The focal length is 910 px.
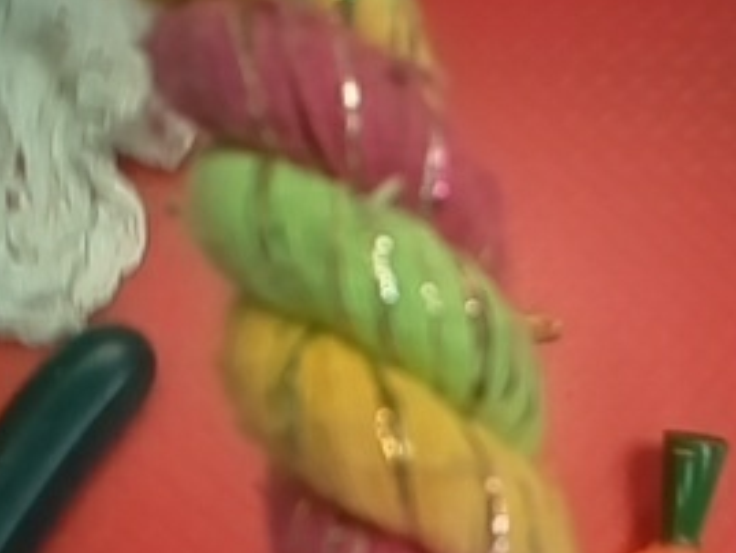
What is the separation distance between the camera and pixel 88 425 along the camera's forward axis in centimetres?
21.5

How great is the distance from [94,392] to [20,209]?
0.05 metres

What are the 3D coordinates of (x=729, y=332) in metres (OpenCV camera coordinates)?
(0.103, 0.015, 0.250)

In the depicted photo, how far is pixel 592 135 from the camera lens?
0.829 feet

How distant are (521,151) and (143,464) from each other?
128 mm

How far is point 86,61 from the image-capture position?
22.7cm

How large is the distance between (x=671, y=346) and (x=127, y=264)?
0.15m

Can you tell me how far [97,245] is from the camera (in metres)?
0.23

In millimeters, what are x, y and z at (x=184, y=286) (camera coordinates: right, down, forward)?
(-46, 2, 233)

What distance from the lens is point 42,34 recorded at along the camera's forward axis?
226 mm

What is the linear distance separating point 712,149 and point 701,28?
3.5 centimetres

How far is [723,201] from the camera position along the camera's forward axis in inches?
10.06

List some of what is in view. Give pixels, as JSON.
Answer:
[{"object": "rope", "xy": [354, 302]}]

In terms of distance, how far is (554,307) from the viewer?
0.24m

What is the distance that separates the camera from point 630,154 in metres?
0.25
